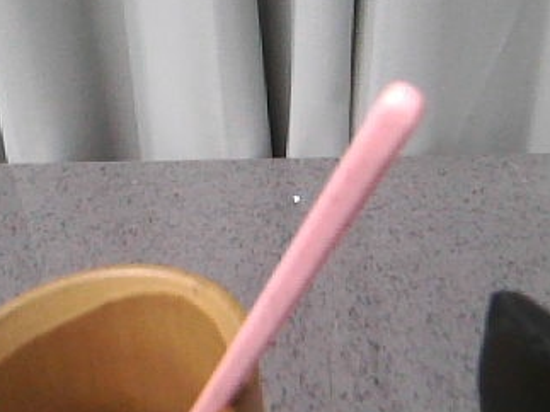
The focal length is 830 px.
pointing line of jaws within 1 in of the bamboo cup
No.
Is the bamboo cup beyond where the jaws end up after a 8.2 in advance along their pointing direction?
No.
